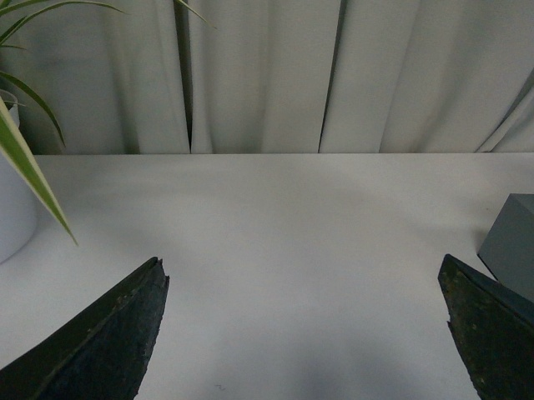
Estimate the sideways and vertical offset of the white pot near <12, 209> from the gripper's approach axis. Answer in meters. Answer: Left by 0.257 meters; down by 0.098 meters
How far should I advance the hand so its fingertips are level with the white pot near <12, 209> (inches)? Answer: 7.8 inches
